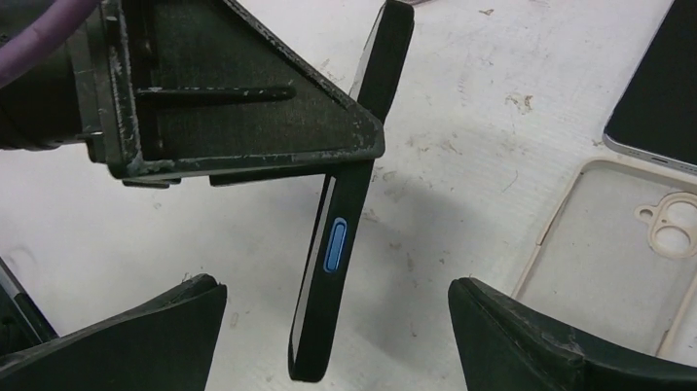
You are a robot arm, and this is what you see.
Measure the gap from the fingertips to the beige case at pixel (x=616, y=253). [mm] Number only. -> 181
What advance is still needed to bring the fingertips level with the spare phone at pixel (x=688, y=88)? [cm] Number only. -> 14.7
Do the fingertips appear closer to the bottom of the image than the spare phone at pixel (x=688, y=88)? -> yes
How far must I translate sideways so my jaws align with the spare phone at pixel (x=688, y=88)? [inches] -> 8.4 right
